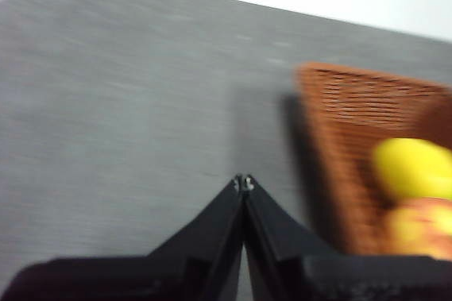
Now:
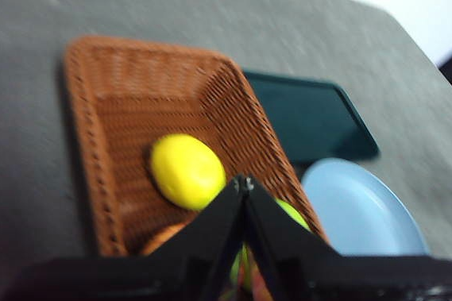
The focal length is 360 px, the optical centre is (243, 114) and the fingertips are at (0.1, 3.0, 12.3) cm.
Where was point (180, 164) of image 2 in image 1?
[413, 161]
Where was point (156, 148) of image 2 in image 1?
[380, 152]
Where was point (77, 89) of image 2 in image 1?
[309, 101]
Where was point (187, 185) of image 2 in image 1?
[423, 181]
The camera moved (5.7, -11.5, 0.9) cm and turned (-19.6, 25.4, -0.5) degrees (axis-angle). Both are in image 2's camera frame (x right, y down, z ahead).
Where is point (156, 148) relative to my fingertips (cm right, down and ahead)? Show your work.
Match in image 1: (380, 152)
Lens distortion: small
Without the rotation = (380, 152) rotated by (19.6, -25.4, 0.5) degrees = (214, 27)
Disparity in y = 27 − 148 = -121 px
Pixels from centre = 27 − 114 = -87 px
Depth = (focal length × move down − pixels from centre × move ahead) ÷ disparity = (360 × (-11.5) − (-87) × 0.9) ÷ (-121) = (-4140 − (-78.3)) ÷ (-121) = -4061.7 ÷ (-121) = 33.6 cm
Right of the camera = (x − centre x) × depth ÷ focal length = (156 − 243) × 33.6 ÷ 360 = -8.1 cm
Down from the camera = (y − centre y) × depth ÷ focal length = (148 − 114) × 33.6 ÷ 360 = 3.2 cm
Offset = (right, down, depth) − fingertips = (-8.1, 3.2, 33.6) − (0.1, 3.0, 12.3) = (-8.2, 0.2, 21.3) cm
Between the fingers? no
